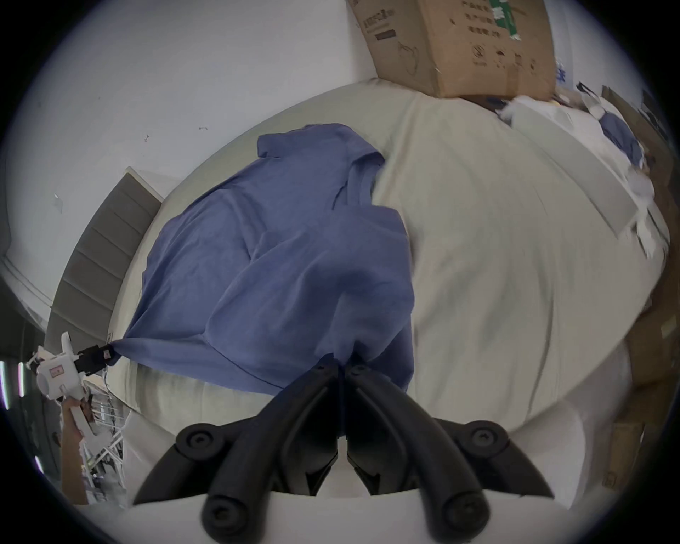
Operator: Guess how far the point at (226, 418) is from the lens. Tell me briefly.
Robot: Depth: 15.2 cm.
Operator: distance from camera to the point at (256, 228)? Tell me briefly.
Robot: 26.2 cm or so.
Operator: Can you see whether the point at (251, 362) or the point at (479, 151) is farther from the camera? Answer in a sentence.
Robot: The point at (479, 151) is further away.
